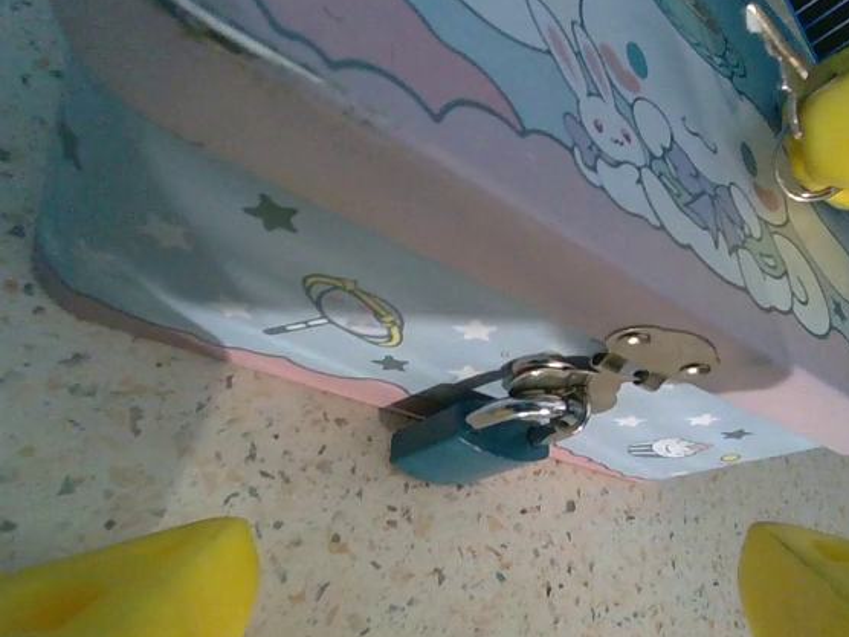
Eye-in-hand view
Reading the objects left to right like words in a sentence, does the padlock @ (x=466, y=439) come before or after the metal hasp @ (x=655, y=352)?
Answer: before
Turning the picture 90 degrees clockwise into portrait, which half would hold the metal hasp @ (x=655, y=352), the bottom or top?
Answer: bottom
